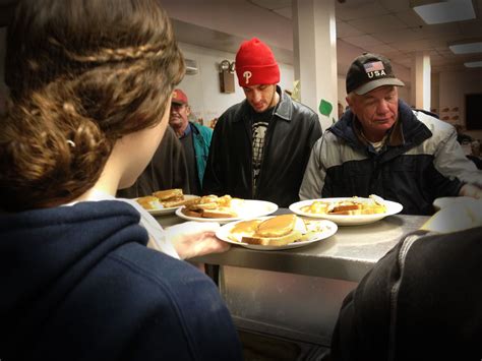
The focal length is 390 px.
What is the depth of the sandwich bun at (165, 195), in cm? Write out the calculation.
Endpoints: (151, 195), (183, 192)
Actual size ≈ 12.0 cm
Size in the image = √((183 - 151)² + (195 - 192)²) = 32 px
Depth = focal length × actual size / size in the image = 390 × 12.0 / 32 = 146.2 cm
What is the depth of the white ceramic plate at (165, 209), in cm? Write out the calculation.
Endpoints: (136, 200), (197, 196)
Actual size ≈ 21.4 cm
Size in the image = √((197 - 136)² + (200 - 196)²) = 61 px
Depth = focal length × actual size / size in the image = 390 × 21.4 / 61 = 136.8 cm
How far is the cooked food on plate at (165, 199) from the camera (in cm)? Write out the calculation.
Endpoints: (138, 203), (186, 195)
Actual size ≈ 18.2 cm
Size in the image = √((186 - 138)² + (203 - 195)²) = 49 px
Depth = focal length × actual size / size in the image = 390 × 18.2 / 49 = 144.9 cm
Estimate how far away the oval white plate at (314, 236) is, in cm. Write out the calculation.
Endpoints: (216, 235), (337, 230)
Actual size ≈ 29.6 cm
Size in the image = √((337 - 216)² + (235 - 230)²) = 121 px
Depth = focal length × actual size / size in the image = 390 × 29.6 / 121 = 95.4 cm
